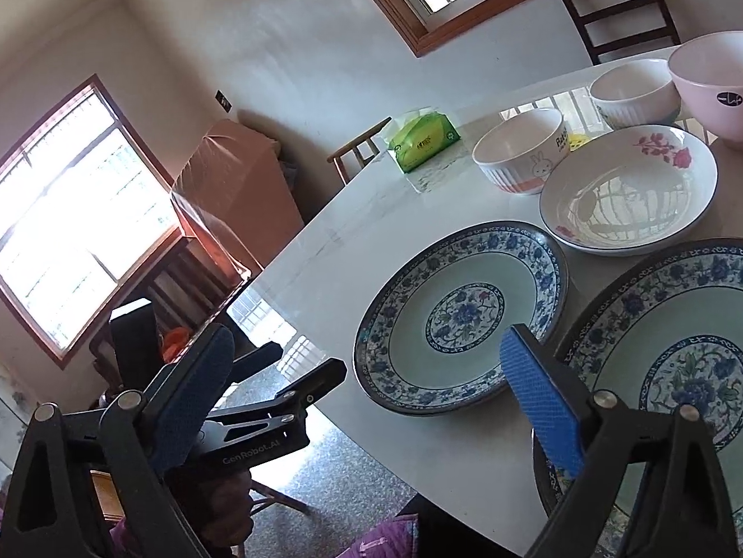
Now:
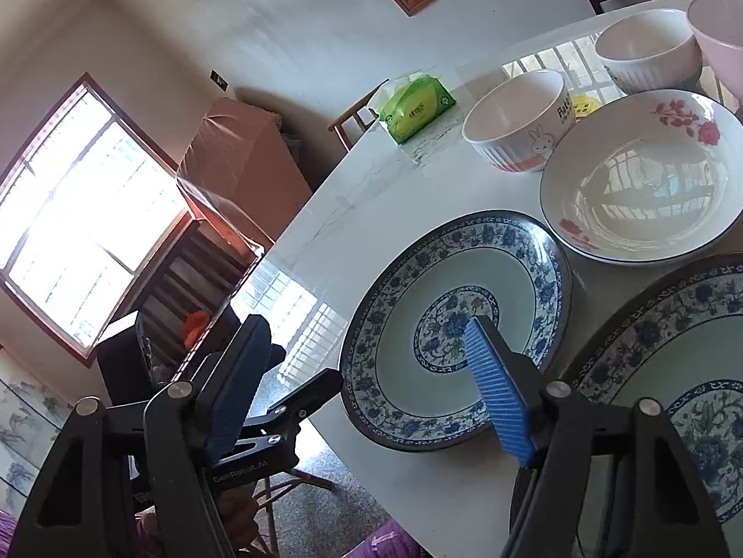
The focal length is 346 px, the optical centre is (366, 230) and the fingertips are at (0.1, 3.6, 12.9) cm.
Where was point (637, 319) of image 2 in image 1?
[623, 293]
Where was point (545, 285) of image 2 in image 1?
[544, 276]
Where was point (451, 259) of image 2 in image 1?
[459, 263]
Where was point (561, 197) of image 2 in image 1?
[556, 209]
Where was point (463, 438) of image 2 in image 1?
[477, 399]
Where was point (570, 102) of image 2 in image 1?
[566, 135]
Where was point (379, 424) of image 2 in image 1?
[396, 397]
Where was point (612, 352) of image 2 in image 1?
[604, 319]
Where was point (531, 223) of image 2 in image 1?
[532, 229]
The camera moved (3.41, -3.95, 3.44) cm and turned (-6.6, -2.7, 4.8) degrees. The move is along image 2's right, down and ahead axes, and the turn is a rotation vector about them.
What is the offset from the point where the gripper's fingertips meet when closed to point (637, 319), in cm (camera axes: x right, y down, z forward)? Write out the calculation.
Match in image 1: (623, 293)
Lens distortion: too large to triangulate
Estimated depth ≈ 13.2 cm
Right of the camera ≈ 13.9 cm
Down from the camera ≈ 4.6 cm
Offset = (right, down, depth) - fingertips = (13.9, 4.6, 13.2) - (0.1, 3.6, 12.9) = (13.8, 1.0, 0.3) cm
If I closed now, would that point be between the fingertips? no
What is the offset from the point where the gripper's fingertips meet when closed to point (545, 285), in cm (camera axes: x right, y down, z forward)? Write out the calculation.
Match in image 1: (544, 276)
Lens distortion: noticeable, but triangulation still works here
Without the rotation = (544, 276) rotated by (6.6, 2.7, -4.8) degrees = (566, 221)
Shift in y = 221 - 285 = -64 px
Pixels from centre = 221 - 230 = -9 px
Depth = (focal length · move down - pixels from centre · move ahead) / shift = (346 · (-3.95) - (-9) · 3.44) / (-64) = (-1366.7 - (-30.96)) / (-64) = -1335.74 / (-64) = 20.9 cm
Right of the camera ≈ 12.1 cm
Down from the camera ≈ 3.7 cm
Offset = (right, down, depth) - fingertips = (12.1, 3.7, 20.9) - (0.1, 3.6, 12.9) = (12.0, 0.1, 8.0) cm
If I closed now, would that point be between the fingertips? no
